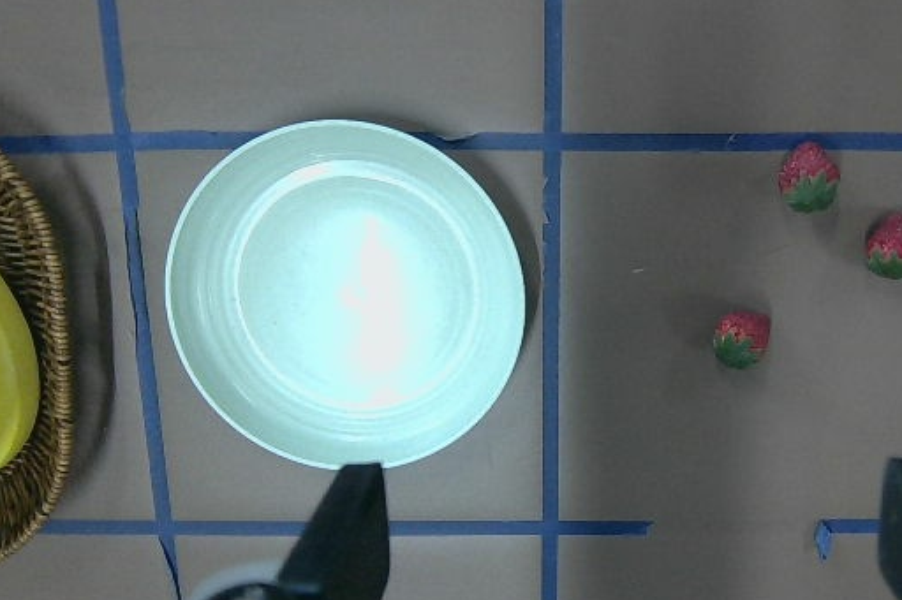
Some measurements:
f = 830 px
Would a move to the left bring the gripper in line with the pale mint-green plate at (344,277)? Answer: Yes.
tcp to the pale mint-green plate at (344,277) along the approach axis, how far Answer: 303 mm or so.
